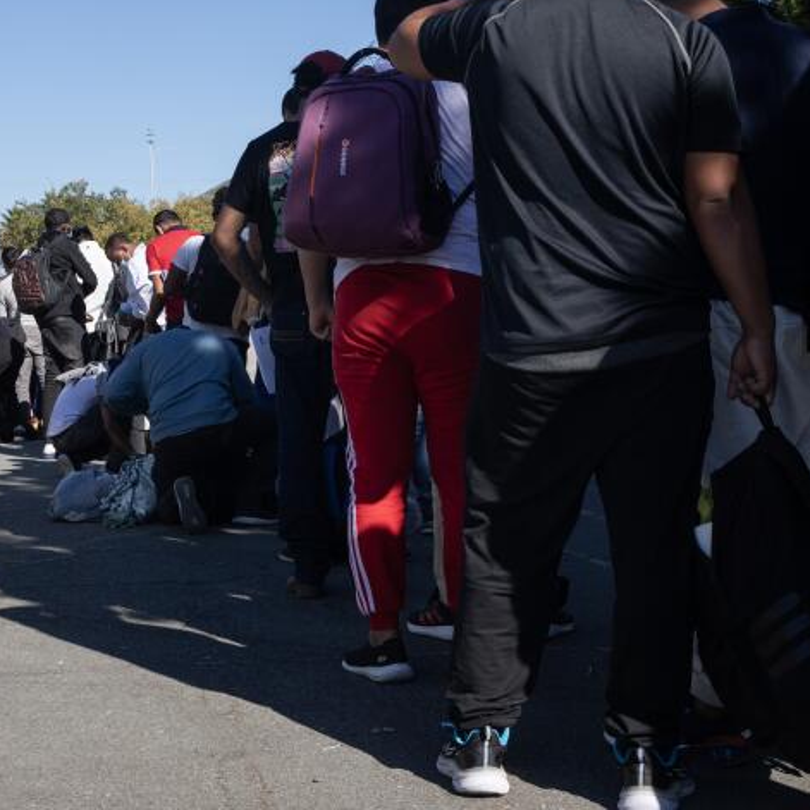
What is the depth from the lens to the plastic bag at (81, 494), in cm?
818.0
